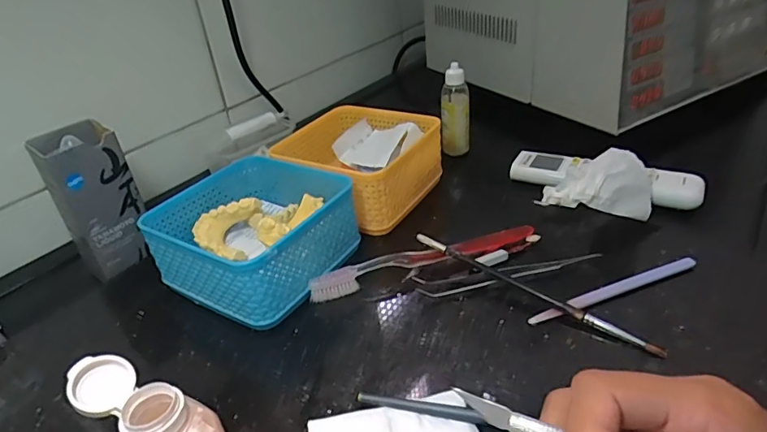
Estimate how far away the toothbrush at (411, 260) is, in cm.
40.0
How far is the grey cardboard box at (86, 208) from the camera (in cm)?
43.6
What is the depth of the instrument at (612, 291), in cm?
35.9
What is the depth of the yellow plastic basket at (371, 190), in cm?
50.0
